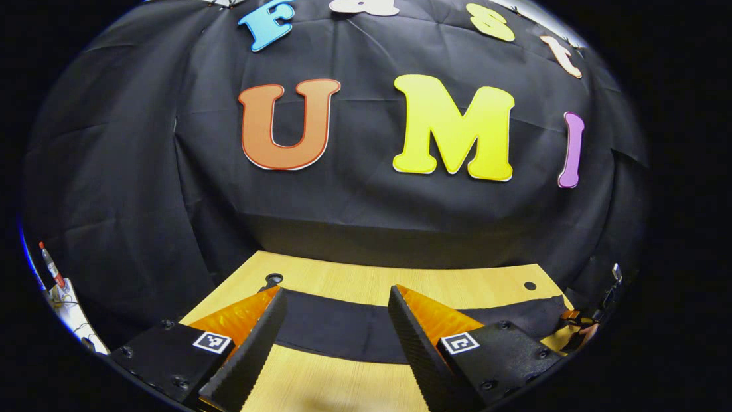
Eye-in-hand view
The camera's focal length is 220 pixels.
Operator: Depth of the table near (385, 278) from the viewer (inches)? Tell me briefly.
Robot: The table near (385, 278) sits 23.9 in from the camera.
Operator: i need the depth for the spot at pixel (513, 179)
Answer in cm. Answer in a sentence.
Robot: From where the picture was taken, the spot at pixel (513, 179) is about 49.9 cm away.
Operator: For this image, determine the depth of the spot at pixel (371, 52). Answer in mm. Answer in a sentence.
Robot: The range from the camera to the spot at pixel (371, 52) is 433 mm.
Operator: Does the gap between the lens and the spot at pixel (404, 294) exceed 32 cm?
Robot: No
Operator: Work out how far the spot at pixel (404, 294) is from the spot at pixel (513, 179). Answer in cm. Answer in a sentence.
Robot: Measured in 3D, the distance from the spot at pixel (404, 294) to the spot at pixel (513, 179) is 56.4 cm.
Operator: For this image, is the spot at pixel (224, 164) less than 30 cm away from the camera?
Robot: No
